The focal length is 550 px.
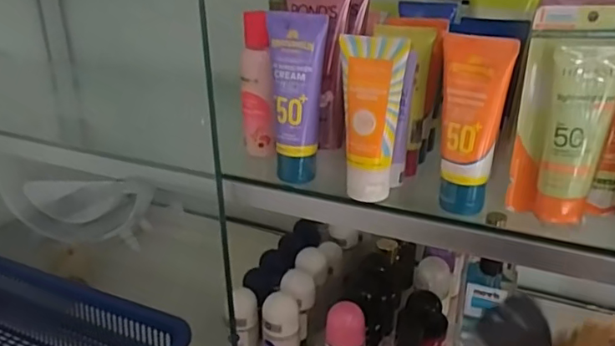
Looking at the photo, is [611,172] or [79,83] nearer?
[611,172]

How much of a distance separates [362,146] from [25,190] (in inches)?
23.60

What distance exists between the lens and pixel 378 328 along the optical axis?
23.03 inches

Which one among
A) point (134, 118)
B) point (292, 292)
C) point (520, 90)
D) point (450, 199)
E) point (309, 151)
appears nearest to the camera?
point (520, 90)

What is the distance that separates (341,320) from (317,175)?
6.43 inches

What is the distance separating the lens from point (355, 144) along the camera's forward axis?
0.417m

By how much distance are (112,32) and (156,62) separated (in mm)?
100

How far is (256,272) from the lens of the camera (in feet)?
2.137

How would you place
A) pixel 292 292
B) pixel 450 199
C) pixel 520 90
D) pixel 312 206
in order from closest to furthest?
pixel 520 90
pixel 450 199
pixel 292 292
pixel 312 206

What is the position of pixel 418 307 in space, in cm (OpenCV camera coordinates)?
(11.5, 13.9, 56.6)

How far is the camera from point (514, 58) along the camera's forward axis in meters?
0.364

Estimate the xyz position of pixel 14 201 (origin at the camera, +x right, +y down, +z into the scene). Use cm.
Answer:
(-42.8, 4.2, 80.1)

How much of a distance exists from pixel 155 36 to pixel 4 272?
567mm

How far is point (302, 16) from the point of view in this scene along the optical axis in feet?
1.381

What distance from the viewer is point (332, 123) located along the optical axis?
47.4 cm

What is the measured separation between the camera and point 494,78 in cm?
37.0

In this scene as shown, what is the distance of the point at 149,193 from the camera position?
33.98 inches

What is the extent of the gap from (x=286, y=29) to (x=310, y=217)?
37.6 cm

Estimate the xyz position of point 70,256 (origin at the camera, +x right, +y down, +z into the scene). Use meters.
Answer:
(-0.325, 0.114, 0.752)

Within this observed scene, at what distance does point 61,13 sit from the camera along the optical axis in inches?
36.77

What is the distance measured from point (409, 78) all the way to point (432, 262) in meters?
0.278

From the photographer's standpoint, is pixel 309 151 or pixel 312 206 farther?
pixel 312 206

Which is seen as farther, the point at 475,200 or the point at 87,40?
the point at 87,40
